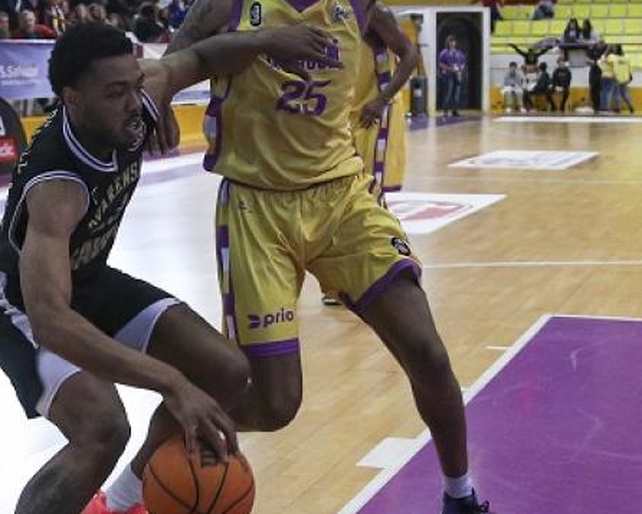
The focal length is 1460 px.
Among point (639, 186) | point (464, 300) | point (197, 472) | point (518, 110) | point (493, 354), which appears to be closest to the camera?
point (197, 472)

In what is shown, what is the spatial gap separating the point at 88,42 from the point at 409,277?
1.19m

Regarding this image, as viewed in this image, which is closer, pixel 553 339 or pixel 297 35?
pixel 297 35

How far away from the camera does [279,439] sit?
5.34 meters

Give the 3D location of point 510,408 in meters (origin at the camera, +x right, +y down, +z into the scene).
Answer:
(0.74, 0.59, 5.69)

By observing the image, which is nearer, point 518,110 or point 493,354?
point 493,354

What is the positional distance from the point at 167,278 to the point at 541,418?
3718 millimetres

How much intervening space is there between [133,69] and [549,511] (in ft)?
6.56

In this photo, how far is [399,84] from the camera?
23.3 ft

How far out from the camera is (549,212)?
12.4 m

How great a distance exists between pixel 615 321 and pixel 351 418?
2.23 meters

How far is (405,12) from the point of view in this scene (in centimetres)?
2931

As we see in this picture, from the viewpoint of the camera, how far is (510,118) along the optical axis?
27377 mm

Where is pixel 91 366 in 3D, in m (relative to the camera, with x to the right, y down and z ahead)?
(-0.49, 0.23, 3.11)

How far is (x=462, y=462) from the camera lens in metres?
4.13

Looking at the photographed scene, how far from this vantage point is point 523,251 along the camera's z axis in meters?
10.1

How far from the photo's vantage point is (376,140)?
8.11 metres

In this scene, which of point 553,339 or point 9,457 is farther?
point 553,339

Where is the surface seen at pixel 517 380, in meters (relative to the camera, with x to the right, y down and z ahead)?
(0.83, 0.52, 6.14)

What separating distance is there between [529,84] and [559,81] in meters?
0.90

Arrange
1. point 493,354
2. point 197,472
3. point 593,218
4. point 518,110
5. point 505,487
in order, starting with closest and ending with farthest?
point 197,472 → point 505,487 → point 493,354 → point 593,218 → point 518,110

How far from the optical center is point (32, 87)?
1688cm

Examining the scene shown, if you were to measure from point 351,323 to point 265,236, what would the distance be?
12.1 feet
